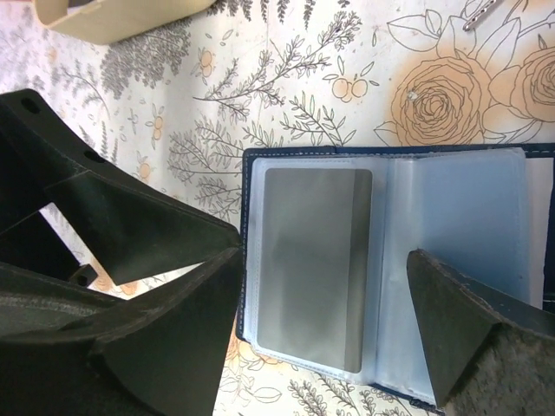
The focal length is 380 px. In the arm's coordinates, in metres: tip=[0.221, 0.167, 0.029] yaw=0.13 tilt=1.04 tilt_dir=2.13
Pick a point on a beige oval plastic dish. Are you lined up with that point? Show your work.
Beige oval plastic dish: at (107, 21)
Where the gripper would land if lowered vertically: (338, 256)
Offset right in the picture ≈ -0.167 m
Offset up in the picture ≈ 0.147 m
Picture right, in the arm's axes = (cos(yaw), sin(yaw)) = (cos(0.13), sin(0.13)) = (0.992, 0.130)
Picture up, in the arm's axes = (-sin(yaw), cos(yaw)) = (-0.130, 0.992)
Move = offset right · picture right + offset up · picture up = -0.167 · (0.992, 0.130) + 0.147 · (-0.130, 0.992) = (-0.185, 0.124) m
New position = tip + move = (0.221, 0.167) + (-0.185, 0.124) = (0.036, 0.291) m
Distance to move = √((-0.185)² + 0.124²) = 0.223 m
Lined up (within 0.02 m)? 0.223 ≥ 0.02, so no
